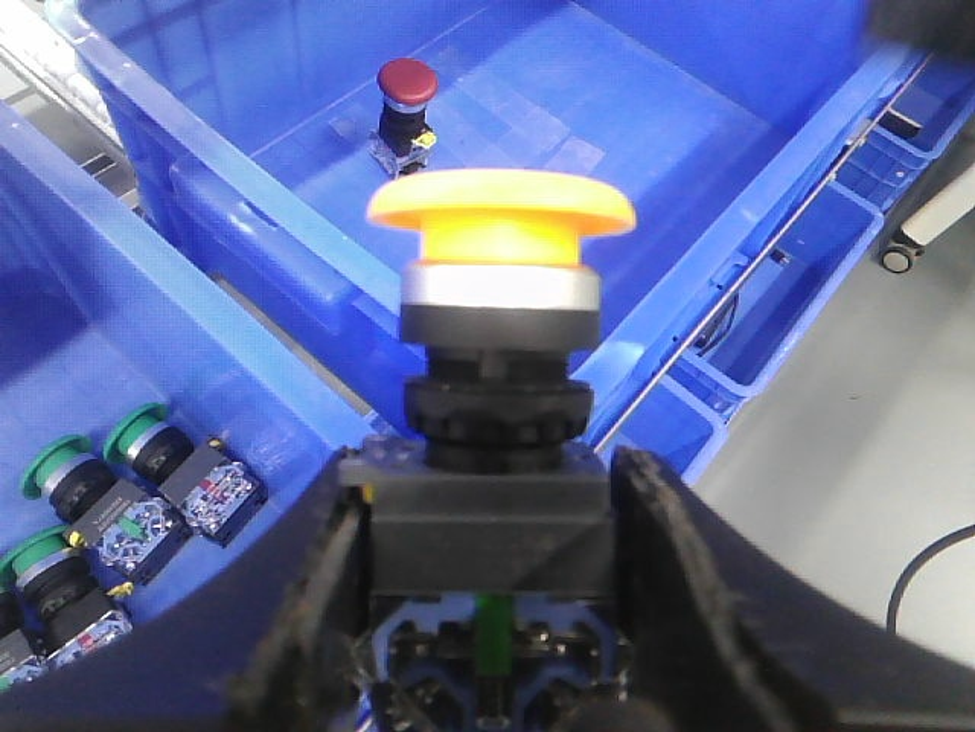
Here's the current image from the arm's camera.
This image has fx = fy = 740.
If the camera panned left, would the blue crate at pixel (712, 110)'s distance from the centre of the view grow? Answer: Yes
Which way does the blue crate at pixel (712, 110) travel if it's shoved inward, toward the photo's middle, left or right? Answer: Left
